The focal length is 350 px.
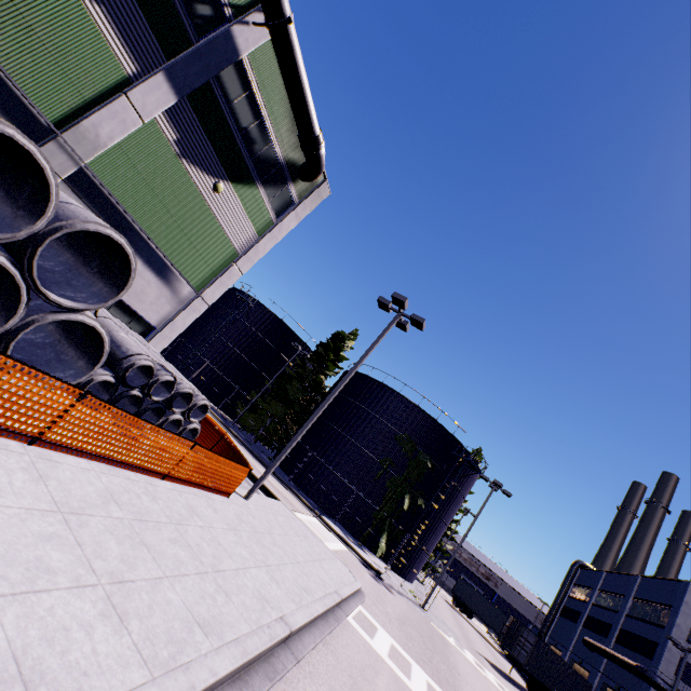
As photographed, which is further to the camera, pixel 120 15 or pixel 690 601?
pixel 690 601

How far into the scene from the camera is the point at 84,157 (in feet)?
37.4

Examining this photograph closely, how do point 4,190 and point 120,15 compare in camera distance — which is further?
point 120,15

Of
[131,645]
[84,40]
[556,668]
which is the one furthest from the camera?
[556,668]

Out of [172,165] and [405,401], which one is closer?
[172,165]

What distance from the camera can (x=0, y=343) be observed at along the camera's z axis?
7.00m

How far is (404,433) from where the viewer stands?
30984 mm

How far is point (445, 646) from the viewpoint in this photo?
1869 cm

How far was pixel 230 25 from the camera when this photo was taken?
12797mm

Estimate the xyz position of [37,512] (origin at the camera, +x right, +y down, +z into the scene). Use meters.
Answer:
(-3.90, 2.11, 4.38)

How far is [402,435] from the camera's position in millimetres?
30844

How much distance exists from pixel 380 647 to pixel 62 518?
412 inches

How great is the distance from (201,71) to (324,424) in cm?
2767

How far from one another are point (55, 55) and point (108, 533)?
13.1m

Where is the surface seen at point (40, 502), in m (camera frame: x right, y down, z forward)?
(-4.03, 2.08, 4.57)

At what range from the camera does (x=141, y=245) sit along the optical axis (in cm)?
1434

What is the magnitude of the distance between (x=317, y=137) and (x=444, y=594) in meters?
66.6

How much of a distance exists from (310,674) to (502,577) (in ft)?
271

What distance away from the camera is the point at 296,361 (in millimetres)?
42156

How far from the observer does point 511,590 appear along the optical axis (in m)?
67.6

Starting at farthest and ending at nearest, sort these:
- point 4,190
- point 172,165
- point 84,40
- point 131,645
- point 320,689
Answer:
point 172,165
point 84,40
point 4,190
point 320,689
point 131,645

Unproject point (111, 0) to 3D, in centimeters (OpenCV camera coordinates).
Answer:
(-696, -1027, 1029)

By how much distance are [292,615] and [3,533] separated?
18.4 feet
